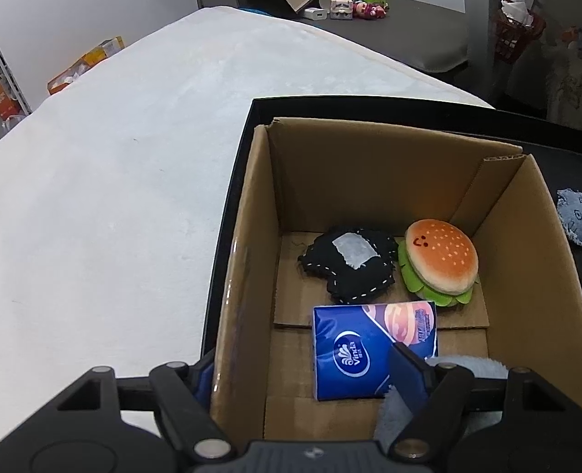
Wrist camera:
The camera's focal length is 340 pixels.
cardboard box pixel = (408, 182)
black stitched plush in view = 1
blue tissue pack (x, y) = (362, 351)
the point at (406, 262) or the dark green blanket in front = Dark green blanket not found
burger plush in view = 1
